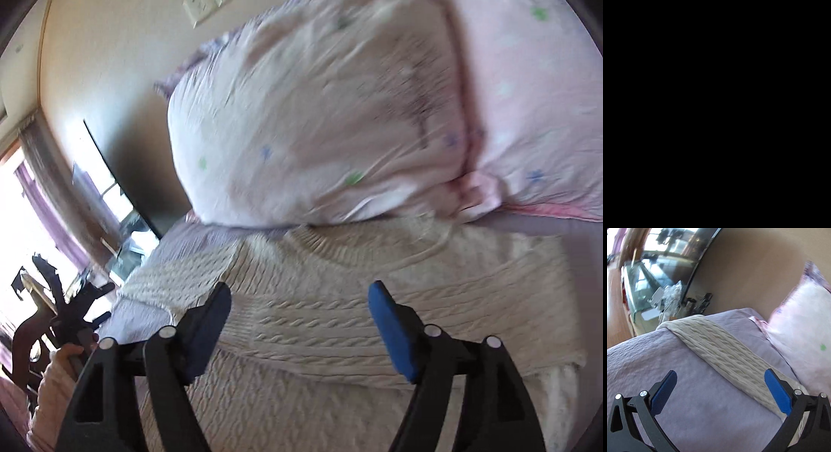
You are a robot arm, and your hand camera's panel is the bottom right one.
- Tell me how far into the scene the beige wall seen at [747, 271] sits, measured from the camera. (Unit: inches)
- 18.0 in
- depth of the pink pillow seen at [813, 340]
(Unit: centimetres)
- 23.1 cm
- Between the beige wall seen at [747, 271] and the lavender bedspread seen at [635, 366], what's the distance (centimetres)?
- 58.6 cm
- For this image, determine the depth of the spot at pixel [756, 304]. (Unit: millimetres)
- 509 mm
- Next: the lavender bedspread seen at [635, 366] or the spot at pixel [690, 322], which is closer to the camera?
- the lavender bedspread seen at [635, 366]
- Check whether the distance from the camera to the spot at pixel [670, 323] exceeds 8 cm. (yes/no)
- yes
